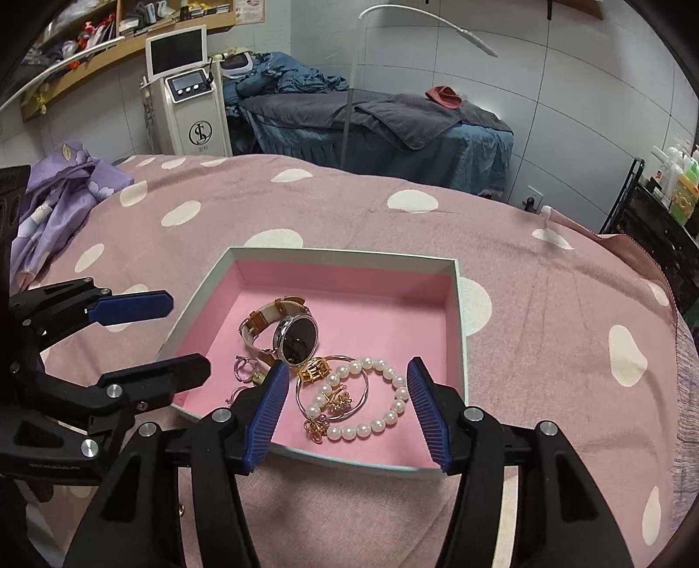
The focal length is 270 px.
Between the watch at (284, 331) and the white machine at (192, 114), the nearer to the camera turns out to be the watch.
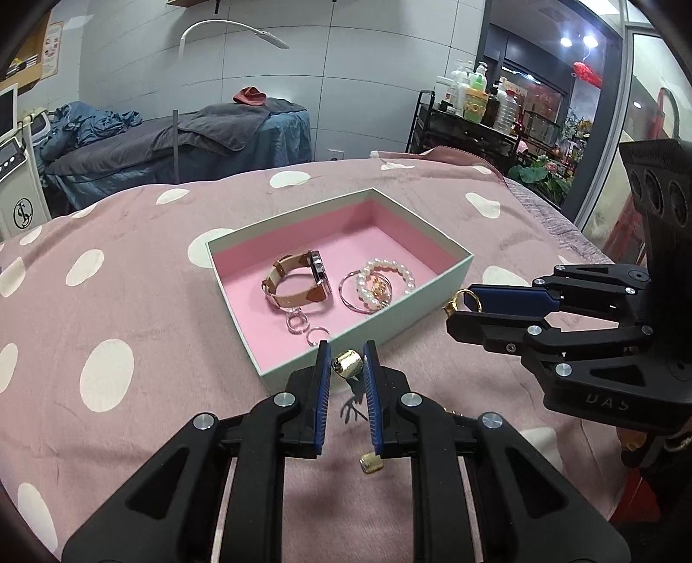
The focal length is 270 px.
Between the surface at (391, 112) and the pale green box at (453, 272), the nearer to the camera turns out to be the pale green box at (453, 272).
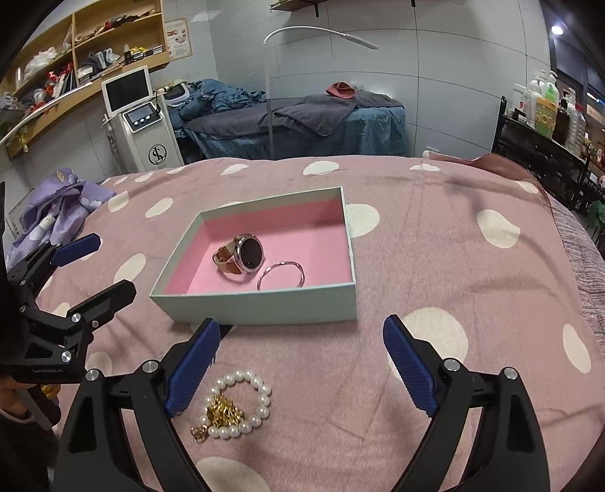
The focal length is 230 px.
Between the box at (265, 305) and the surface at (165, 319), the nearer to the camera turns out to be the box at (265, 305).
